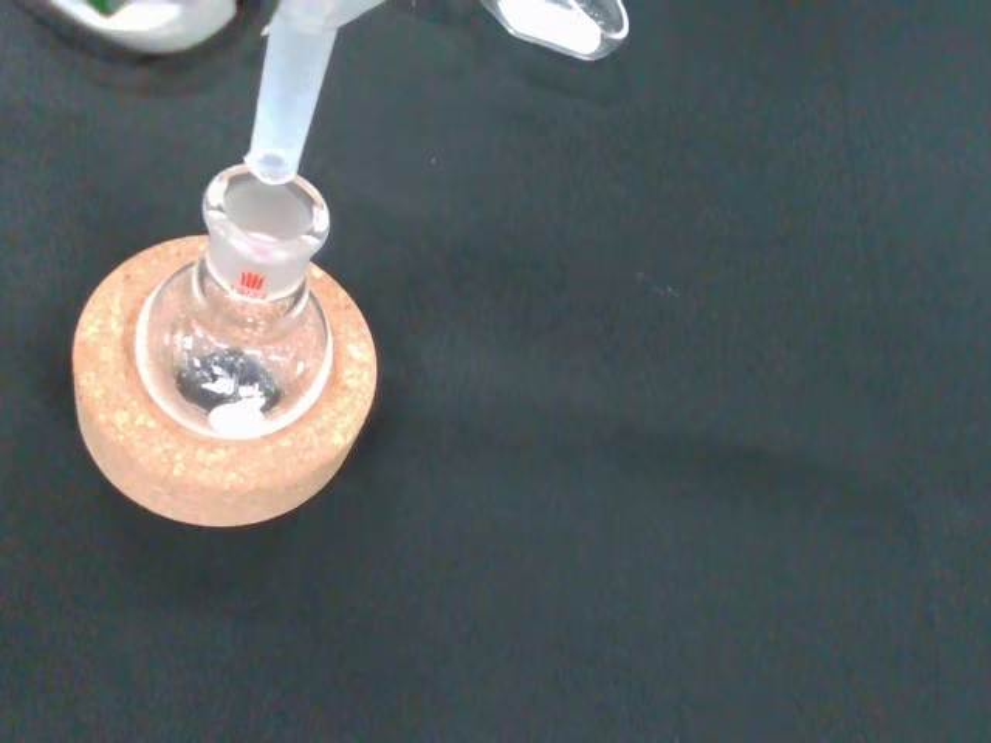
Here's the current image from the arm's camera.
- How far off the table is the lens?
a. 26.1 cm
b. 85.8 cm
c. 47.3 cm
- a
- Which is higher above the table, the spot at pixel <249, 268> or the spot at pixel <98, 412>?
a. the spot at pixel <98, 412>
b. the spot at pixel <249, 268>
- b
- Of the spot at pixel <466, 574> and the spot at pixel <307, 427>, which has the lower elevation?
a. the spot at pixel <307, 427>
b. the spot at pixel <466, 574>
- b
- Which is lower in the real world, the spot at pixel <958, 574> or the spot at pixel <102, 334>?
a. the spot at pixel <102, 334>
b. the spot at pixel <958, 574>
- b
